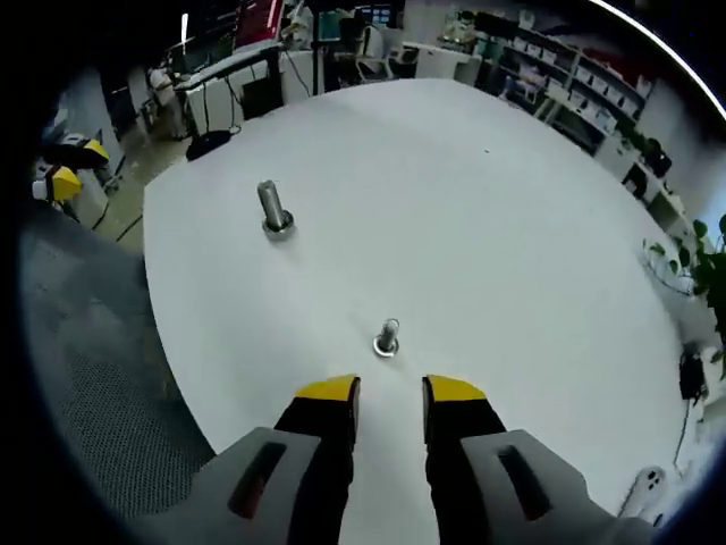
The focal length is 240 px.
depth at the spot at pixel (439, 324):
21.0 cm.
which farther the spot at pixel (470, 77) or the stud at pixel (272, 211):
The spot at pixel (470, 77).
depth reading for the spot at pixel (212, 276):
22.0 cm.
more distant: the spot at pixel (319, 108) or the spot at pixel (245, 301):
The spot at pixel (319, 108).
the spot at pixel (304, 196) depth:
28.9 cm.
